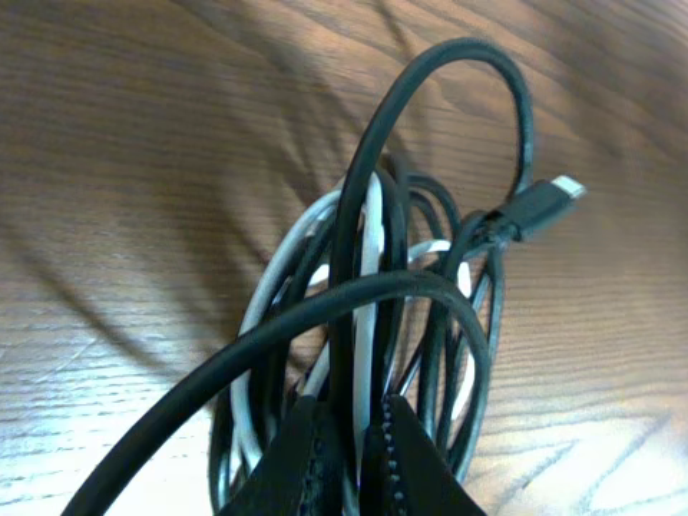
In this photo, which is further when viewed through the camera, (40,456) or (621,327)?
(621,327)

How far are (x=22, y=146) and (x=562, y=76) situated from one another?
0.822 feet

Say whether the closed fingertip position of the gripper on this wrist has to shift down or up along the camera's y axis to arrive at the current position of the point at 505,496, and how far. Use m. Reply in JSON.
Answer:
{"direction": "down", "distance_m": 0.098}

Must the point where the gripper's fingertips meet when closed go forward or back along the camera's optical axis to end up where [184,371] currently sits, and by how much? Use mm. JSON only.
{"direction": "forward", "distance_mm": 68}

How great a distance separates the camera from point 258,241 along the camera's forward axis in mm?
174

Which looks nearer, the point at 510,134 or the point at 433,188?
the point at 433,188

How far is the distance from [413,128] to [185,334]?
4.98 inches

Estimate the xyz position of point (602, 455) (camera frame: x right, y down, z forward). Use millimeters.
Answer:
(169, 129, 298)

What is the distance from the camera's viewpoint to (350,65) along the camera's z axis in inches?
7.34

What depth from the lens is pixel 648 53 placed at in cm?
28.9

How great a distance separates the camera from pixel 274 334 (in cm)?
8.6

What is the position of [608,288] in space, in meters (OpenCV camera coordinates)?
(0.166, 0.019, 0.287)

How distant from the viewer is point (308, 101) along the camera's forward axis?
0.179 m

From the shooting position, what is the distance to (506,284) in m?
0.241

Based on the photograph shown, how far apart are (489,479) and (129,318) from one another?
0.201 m

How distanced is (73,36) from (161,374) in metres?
0.110

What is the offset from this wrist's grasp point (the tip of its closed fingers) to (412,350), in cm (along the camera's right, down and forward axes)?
(3.0, 0.8, 11.6)

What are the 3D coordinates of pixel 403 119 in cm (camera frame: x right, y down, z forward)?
(2.6, -6.0, 20.0)

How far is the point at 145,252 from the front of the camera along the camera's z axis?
15.5cm

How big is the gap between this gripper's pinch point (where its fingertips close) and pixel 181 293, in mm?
90

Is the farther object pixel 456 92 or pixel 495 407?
pixel 495 407

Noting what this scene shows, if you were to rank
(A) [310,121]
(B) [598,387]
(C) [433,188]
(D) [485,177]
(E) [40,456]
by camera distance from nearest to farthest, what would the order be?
1. (E) [40,456]
2. (A) [310,121]
3. (C) [433,188]
4. (D) [485,177]
5. (B) [598,387]

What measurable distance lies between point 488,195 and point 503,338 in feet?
0.249

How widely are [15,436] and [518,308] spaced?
0.221 meters

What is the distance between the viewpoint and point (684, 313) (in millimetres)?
338

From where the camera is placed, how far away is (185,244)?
0.527 feet

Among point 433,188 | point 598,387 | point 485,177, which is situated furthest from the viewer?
point 598,387
